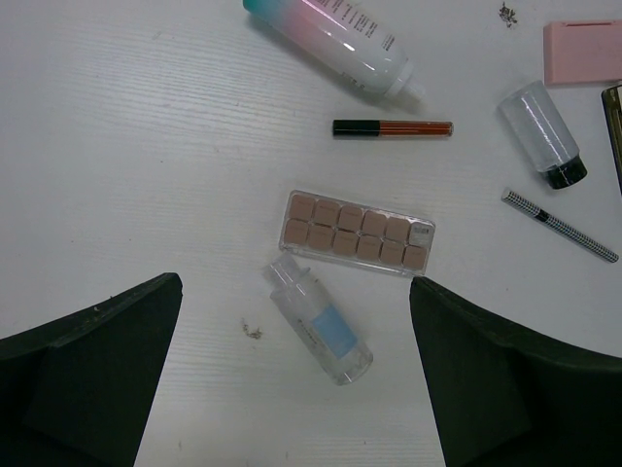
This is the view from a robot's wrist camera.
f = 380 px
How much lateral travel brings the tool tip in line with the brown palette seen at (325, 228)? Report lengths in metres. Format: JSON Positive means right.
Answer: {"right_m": 0.02}
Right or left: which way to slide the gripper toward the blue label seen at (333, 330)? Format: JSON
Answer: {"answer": "right"}
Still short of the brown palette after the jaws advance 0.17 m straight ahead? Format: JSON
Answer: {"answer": false}
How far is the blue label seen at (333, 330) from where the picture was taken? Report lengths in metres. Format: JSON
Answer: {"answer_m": 0.29}
